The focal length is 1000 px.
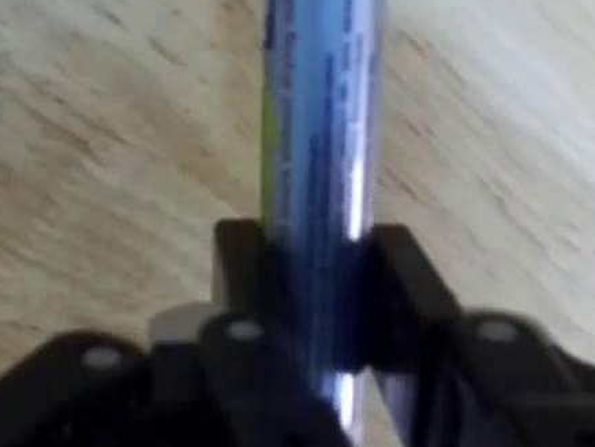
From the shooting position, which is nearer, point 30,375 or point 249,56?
point 30,375

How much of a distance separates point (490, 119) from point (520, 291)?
1.49 inches

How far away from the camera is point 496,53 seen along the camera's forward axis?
21.1 centimetres

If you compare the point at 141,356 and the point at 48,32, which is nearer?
the point at 141,356

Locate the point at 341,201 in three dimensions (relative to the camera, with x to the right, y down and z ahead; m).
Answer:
(0.006, -0.003, 0.158)

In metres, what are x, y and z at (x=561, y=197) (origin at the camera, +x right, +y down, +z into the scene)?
(0.054, -0.006, 0.221)

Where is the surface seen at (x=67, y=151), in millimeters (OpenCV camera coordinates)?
(-47, -15, 198)

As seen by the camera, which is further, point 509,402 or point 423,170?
point 423,170

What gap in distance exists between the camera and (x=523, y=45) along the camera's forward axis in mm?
212

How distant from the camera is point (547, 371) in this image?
12.7 centimetres

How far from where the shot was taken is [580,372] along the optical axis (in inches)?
5.37

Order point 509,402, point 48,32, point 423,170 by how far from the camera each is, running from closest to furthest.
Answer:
point 509,402
point 48,32
point 423,170

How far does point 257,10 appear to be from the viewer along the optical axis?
19.9cm

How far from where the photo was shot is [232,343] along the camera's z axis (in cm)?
12.6

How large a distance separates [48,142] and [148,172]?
0.84 inches

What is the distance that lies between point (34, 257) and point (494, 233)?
0.096 m

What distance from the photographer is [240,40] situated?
20.0 centimetres

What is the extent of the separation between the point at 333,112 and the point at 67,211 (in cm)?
7.2

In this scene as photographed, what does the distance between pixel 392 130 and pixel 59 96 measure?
0.224 feet

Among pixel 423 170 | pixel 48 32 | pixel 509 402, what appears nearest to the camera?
pixel 509 402

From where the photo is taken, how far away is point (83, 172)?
0.656ft

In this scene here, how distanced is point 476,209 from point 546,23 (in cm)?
4.0

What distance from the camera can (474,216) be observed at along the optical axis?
0.218m
